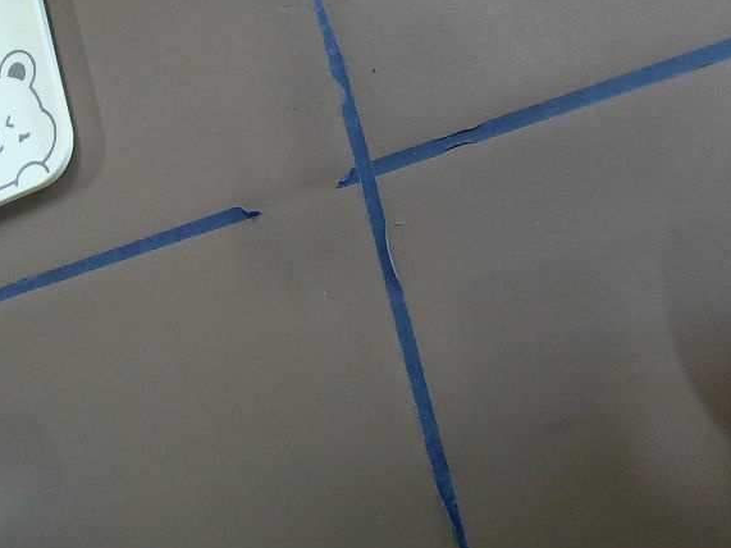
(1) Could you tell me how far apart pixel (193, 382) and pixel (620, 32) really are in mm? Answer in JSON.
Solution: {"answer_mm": 331}
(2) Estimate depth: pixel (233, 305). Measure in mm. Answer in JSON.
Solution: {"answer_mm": 384}
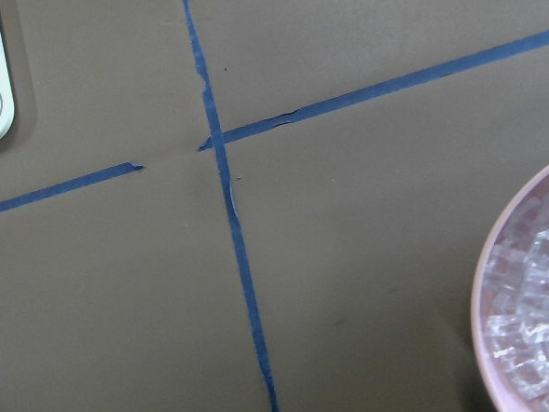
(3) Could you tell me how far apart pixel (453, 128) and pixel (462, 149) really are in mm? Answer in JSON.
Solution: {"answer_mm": 18}
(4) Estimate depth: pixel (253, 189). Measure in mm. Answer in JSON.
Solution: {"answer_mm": 365}
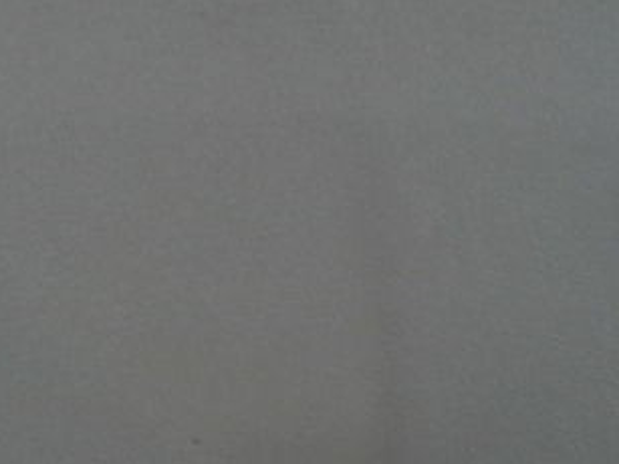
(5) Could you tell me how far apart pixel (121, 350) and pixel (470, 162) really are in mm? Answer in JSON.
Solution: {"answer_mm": 66}
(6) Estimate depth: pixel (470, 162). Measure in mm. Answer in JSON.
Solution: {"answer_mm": 157}
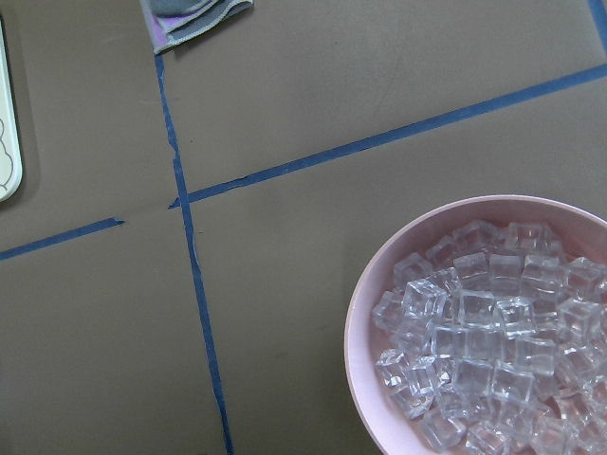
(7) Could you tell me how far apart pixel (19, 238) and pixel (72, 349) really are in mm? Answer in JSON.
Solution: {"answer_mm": 148}
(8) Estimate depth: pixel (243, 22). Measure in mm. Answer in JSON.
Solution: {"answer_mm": 451}
